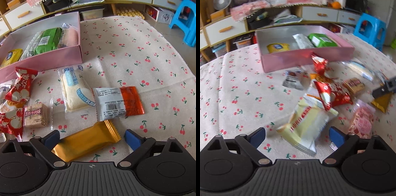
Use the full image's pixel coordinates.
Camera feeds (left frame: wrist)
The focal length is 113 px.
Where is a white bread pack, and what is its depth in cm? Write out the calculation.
Position in the image: (75, 93)
Edges: (62, 93), (90, 89)
Size in pixels = √((90 − 62)² + (93 − 89)²) = 28 px
Actual size ≈ 4.3 cm
Distance from the camera = focal length × actual size / size in pixels = 113 × 4.3 / 28 = 17.4 cm
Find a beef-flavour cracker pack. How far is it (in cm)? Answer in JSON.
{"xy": [36, 116], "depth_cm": 15.4}
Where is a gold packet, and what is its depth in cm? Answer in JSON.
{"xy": [87, 145], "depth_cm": 14.1}
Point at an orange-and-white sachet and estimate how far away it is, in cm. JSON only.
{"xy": [119, 102], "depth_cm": 15.7}
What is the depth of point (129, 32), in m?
0.247
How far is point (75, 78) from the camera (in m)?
0.171
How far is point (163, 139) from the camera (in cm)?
14.0
